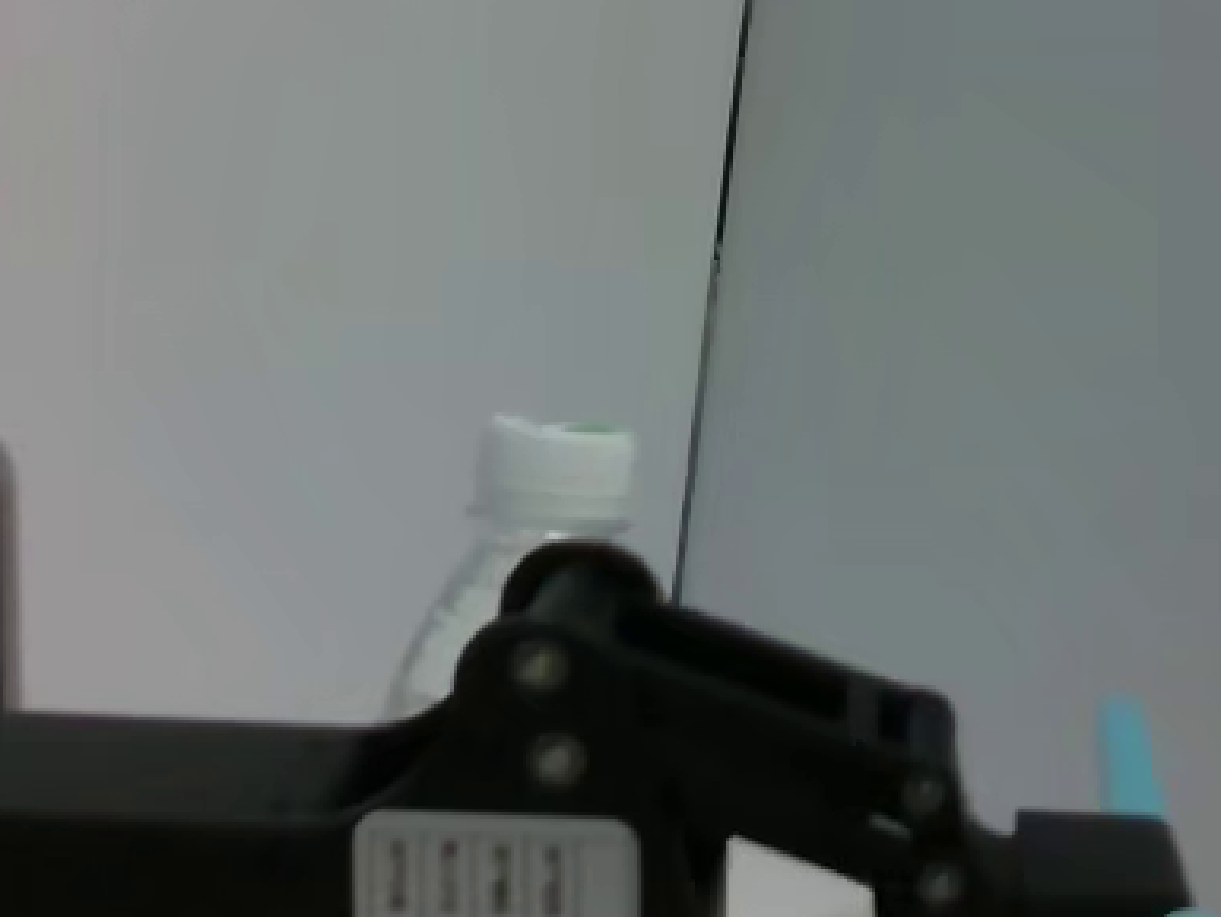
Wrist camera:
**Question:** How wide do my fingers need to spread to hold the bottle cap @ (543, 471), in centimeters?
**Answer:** 1.8 centimeters

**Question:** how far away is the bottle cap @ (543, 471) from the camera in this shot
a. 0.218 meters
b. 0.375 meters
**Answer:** b

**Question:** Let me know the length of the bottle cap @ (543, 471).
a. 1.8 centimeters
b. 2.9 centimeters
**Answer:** b

